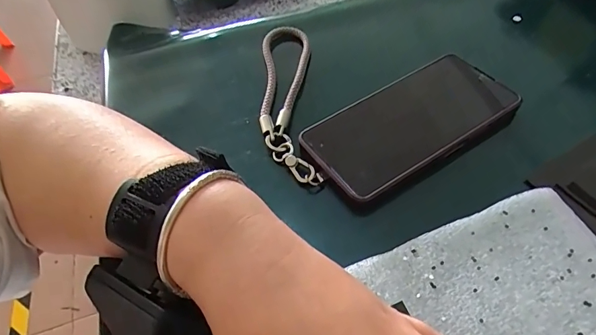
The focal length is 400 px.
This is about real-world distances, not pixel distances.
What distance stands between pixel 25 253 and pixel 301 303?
20.5 centimetres

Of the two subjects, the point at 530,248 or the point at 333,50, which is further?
the point at 333,50

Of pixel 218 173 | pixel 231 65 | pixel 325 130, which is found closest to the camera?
pixel 218 173

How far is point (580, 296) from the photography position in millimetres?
224

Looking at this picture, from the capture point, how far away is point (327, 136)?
306 millimetres

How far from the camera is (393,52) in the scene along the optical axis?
1.411ft

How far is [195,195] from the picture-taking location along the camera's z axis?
0.605 feet

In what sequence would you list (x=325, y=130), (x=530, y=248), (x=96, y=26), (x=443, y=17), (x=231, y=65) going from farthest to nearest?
(x=96, y=26), (x=443, y=17), (x=231, y=65), (x=325, y=130), (x=530, y=248)

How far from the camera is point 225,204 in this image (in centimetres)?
18.3

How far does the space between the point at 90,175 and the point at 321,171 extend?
0.495ft

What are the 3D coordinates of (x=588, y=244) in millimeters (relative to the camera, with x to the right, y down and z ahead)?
(175, 46, 244)

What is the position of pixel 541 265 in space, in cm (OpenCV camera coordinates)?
(14.3, 5.7, 23.7)

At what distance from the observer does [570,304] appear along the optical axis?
0.222 meters

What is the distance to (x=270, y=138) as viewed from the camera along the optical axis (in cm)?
31.2

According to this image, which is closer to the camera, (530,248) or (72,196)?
(72,196)

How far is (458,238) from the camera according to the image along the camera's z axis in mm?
250

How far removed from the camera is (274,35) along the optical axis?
40.2 cm

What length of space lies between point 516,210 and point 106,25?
0.521m

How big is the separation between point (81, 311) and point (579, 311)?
1070 mm

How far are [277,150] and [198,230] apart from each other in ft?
0.461

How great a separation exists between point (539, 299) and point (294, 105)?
222 mm

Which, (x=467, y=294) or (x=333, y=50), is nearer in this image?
(x=467, y=294)

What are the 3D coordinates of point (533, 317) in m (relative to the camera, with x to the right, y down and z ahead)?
(0.128, 0.082, 0.219)
